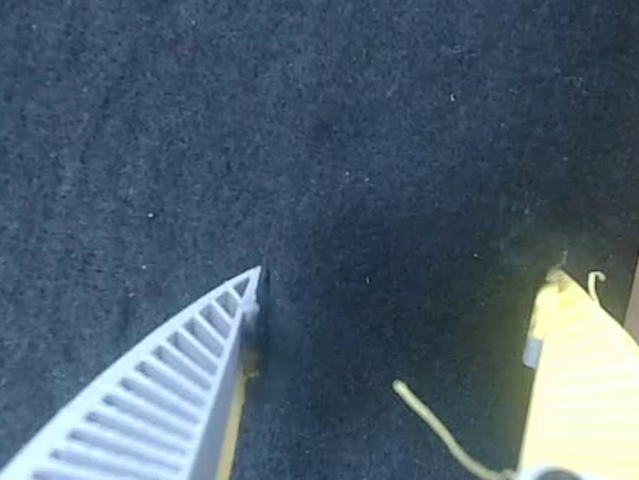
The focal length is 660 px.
- Need to know the nearer one: the point at <37, 479> or the point at <571, 34>. Use a full sentence.
- In the comparison between the point at <37, 479> and the point at <571, 34>, the closer to the camera is the point at <37, 479>.
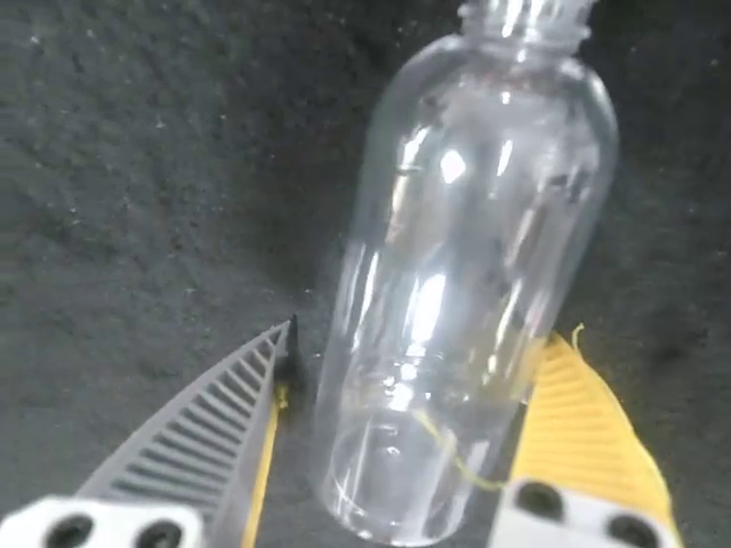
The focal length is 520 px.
- Need to know the nearer one: the point at <155, 287> or the point at <697, 115>. Use a full sentence.
- In the comparison between the point at <155, 287> and the point at <697, 115>, the closer to the camera is the point at <697, 115>.
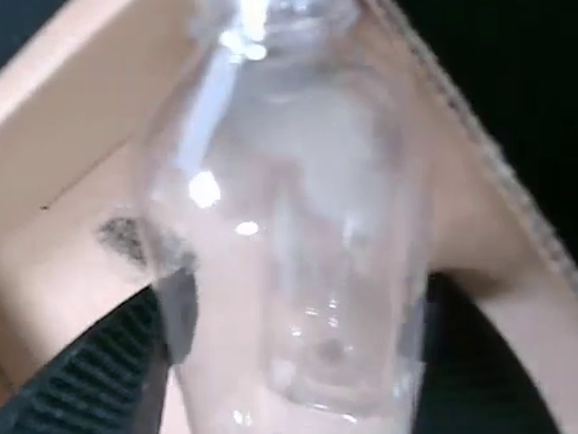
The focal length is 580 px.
- Need to know the nearer one: the point at <510, 5> or the point at <268, 367>. Use a full sentence.
- In the comparison between the point at <510, 5> and the point at <268, 367>, the closer to the camera is the point at <510, 5>.
